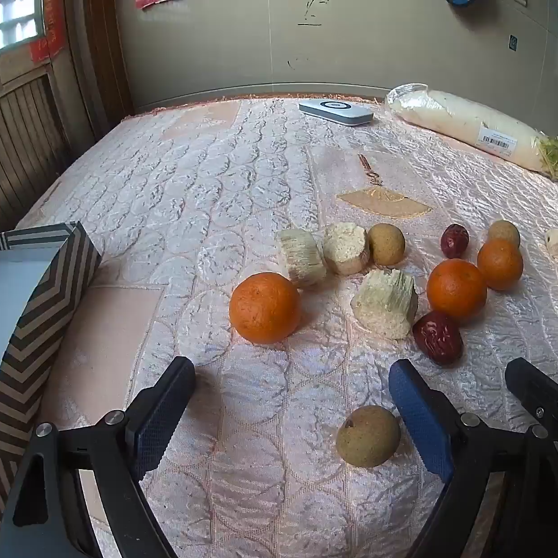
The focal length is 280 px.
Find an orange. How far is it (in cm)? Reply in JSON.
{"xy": [263, 308], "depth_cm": 11.1}
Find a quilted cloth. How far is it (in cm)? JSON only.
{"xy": [184, 197], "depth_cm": 20.2}
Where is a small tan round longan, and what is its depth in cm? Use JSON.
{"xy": [385, 239], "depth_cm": 14.3}
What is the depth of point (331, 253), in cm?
14.4
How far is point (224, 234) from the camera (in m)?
0.171
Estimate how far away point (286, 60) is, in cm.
47.6
